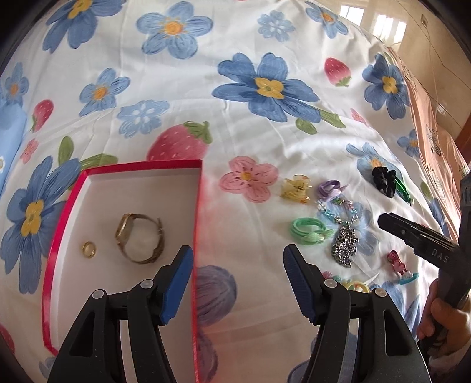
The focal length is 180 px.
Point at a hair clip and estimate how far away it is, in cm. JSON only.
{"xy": [295, 189], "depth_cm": 23.0}
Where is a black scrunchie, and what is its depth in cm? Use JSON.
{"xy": [385, 180], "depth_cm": 26.7}
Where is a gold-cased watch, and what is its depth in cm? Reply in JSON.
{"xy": [126, 224], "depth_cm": 18.3}
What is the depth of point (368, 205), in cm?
24.9
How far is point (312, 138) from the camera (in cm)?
31.7
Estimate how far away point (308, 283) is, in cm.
7.5
